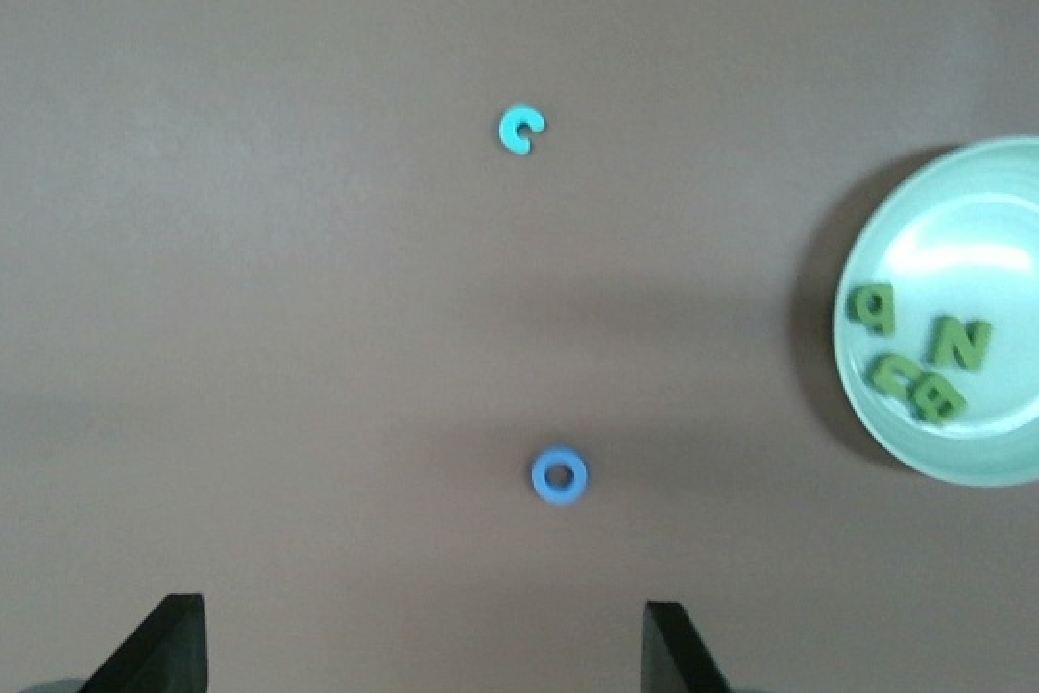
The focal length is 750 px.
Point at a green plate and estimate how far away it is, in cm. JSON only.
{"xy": [959, 288], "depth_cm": 43.6}
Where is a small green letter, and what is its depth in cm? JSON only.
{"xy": [959, 342], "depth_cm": 43.0}
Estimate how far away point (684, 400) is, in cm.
44.9
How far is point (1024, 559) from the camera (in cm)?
47.1
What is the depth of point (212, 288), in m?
0.432
